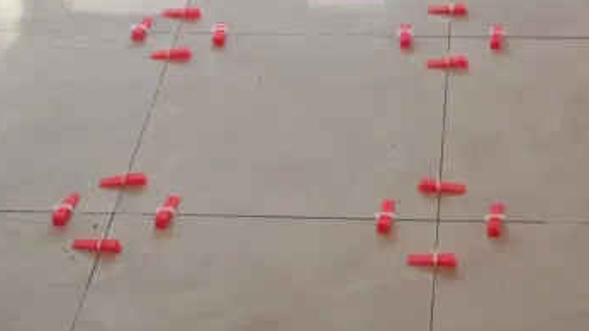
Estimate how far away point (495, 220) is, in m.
2.096
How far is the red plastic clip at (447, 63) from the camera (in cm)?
245.7
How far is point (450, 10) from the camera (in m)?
2.590
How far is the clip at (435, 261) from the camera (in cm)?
203.6
